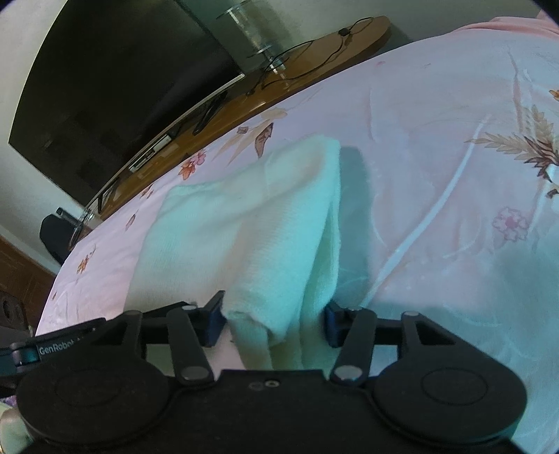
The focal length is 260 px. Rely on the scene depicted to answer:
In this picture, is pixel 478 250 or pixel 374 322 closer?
pixel 374 322

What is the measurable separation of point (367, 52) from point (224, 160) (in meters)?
0.52

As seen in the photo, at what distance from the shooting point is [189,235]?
7.68 inches

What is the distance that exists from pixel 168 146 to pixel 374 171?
937mm

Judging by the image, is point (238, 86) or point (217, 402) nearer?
point (217, 402)

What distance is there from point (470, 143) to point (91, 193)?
1518mm

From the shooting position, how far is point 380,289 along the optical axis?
0.14 meters

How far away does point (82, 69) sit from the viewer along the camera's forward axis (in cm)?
59.9

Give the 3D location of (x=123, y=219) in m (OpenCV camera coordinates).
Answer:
(-0.310, -0.038, 0.481)

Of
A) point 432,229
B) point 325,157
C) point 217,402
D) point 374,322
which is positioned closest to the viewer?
point 217,402

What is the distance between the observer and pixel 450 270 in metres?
0.12

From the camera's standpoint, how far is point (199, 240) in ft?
0.61

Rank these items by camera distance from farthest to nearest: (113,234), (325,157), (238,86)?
(238,86) → (113,234) → (325,157)

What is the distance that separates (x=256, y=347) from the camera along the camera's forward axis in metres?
0.10

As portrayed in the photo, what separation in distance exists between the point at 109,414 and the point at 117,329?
0.145 ft

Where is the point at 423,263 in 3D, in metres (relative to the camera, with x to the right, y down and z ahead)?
(0.086, 0.015, 0.129)

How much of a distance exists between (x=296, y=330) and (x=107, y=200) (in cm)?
136.2

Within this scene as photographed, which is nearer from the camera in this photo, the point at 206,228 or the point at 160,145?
the point at 206,228

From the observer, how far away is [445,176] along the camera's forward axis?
0.14 meters

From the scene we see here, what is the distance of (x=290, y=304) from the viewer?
11.2 centimetres

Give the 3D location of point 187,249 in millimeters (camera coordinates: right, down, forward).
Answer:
(-63, 9, 188)

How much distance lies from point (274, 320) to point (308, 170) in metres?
0.10

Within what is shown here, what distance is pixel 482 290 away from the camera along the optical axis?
99 mm
